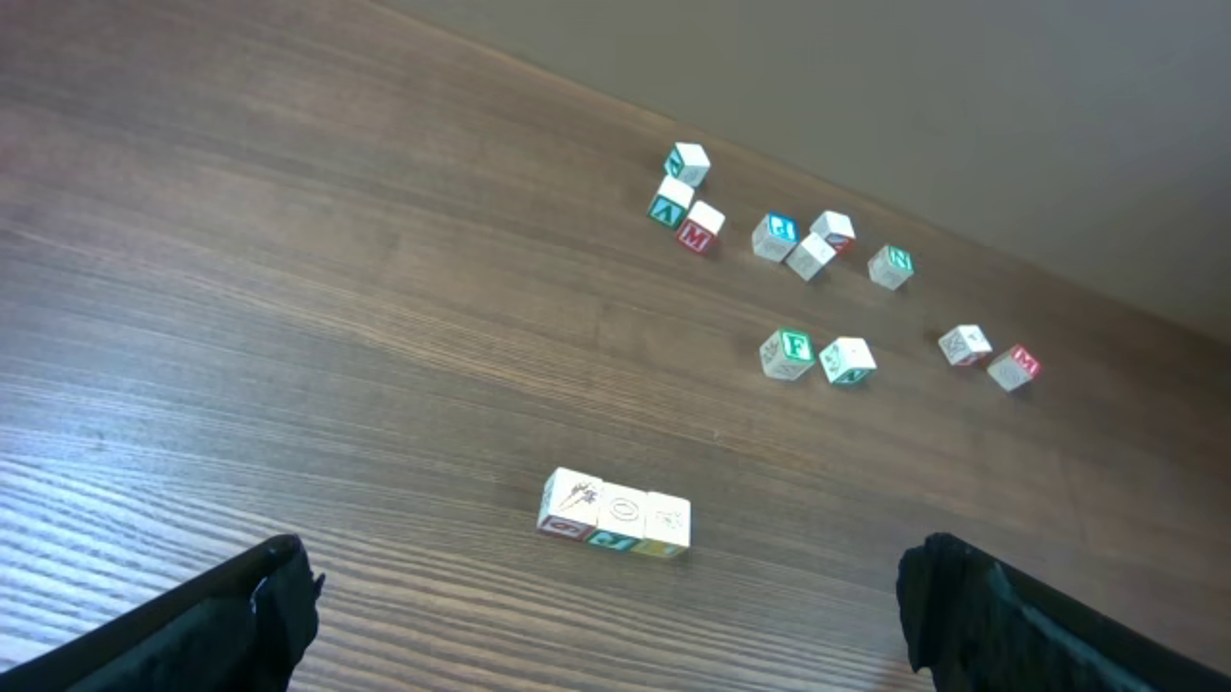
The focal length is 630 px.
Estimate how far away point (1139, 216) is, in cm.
71.3
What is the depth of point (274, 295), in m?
0.399
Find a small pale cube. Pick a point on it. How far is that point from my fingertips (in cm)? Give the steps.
Where the fingertips would meet: at (610, 568), depth ≈ 9.5 cm
Small pale cube: at (668, 516), depth ≈ 38.3 cm
Ahead = object depth − fingertip depth = 38.3 − 9.5 = 28.8 cm
Right of the fingertips ≈ 3.3 cm
Down from the fingertips ≈ 7.0 cm
Distance = √(ahead² + right² + down²) = √(28.8² + 3.3² + 7.0²) = 29.8 cm
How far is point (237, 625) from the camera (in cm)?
7.7
